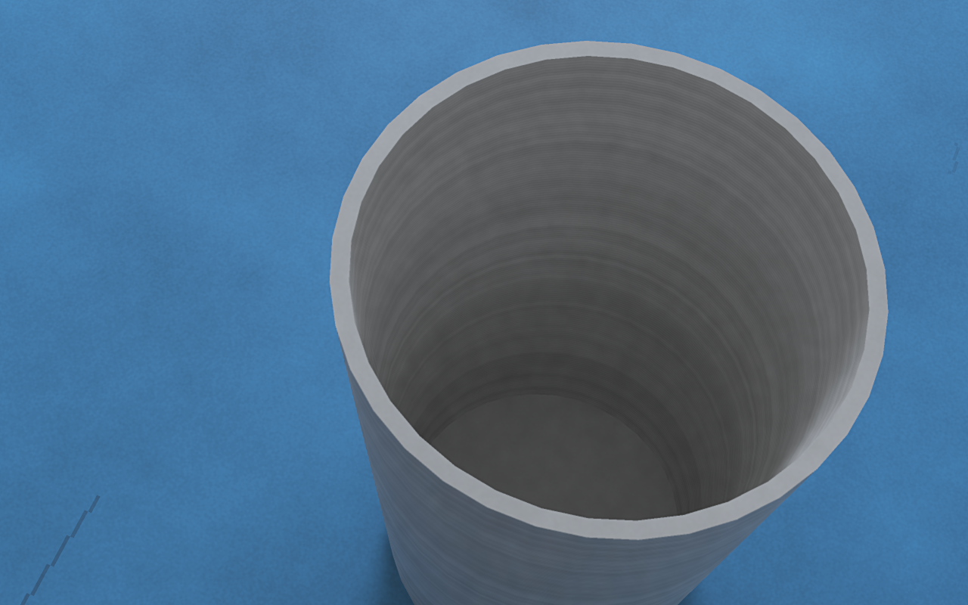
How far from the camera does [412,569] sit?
0.383 metres

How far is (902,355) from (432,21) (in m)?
0.131

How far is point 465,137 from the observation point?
34.9 cm

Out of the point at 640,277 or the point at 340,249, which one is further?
the point at 640,277

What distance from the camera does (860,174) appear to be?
1.528 ft

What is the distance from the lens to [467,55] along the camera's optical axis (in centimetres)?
47.2

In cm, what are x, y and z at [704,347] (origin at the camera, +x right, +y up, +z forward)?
(4.2, -0.9, 39.1)

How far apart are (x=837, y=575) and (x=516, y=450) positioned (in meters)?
0.070

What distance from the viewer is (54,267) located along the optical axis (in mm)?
440

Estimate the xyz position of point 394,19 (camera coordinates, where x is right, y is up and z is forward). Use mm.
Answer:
(-21, 65, 475)

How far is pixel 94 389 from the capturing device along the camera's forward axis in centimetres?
42.8

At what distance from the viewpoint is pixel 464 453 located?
42.3 centimetres

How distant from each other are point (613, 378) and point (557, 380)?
1.3 cm

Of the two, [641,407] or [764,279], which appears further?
[641,407]

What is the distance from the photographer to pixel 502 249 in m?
0.383

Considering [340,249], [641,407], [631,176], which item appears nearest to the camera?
[340,249]

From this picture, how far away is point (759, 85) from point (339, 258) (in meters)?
0.181
